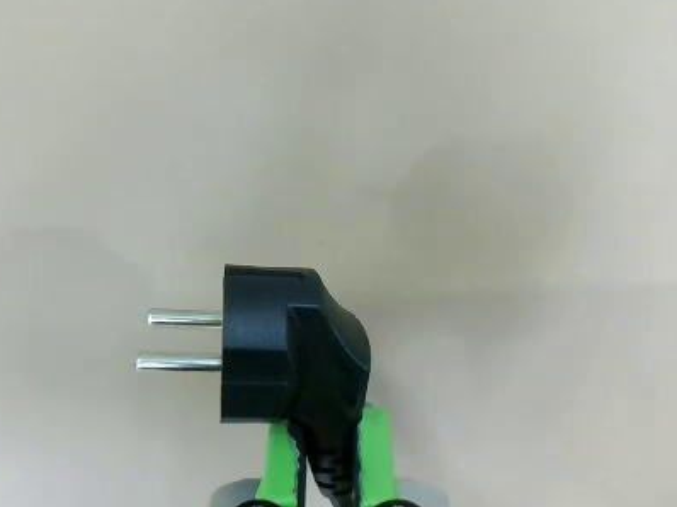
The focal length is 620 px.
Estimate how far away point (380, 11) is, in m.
0.179
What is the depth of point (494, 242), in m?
0.199
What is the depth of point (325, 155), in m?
0.193
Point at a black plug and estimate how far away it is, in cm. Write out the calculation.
Position in the image: (295, 349)
Edges: (250, 421), (338, 304)
Span in the image = sqrt((338 - 250)^2 + (421 - 304)^2) = 146 px
Physical span: about 3.0 cm
Depth = focal length * physical span / span in the image = 620 * 3.0 / 146 = 12.7 cm
